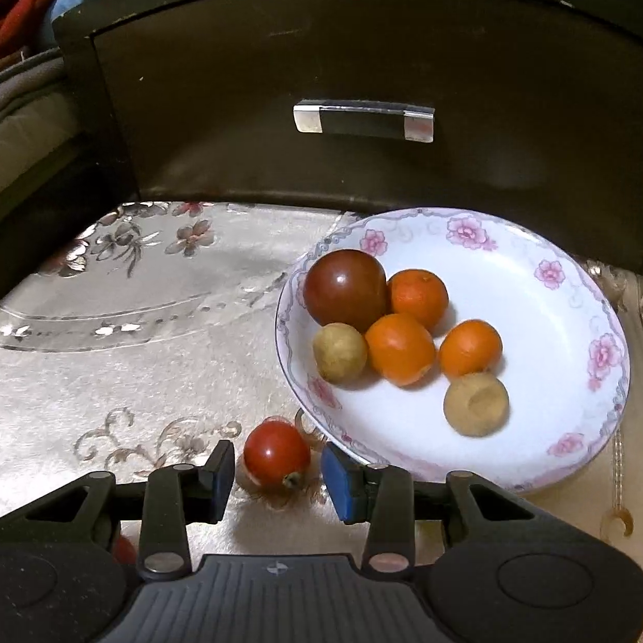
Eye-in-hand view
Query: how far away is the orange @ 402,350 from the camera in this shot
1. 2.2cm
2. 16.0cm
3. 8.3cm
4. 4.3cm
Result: 2.
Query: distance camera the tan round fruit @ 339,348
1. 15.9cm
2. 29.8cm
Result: 1.
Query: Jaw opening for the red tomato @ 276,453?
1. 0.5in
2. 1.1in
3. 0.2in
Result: 2.
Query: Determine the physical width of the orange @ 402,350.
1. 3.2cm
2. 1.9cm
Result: 1.
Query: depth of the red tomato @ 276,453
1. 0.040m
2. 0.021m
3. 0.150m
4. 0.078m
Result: 3.
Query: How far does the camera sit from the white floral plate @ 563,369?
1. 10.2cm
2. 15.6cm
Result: 2.
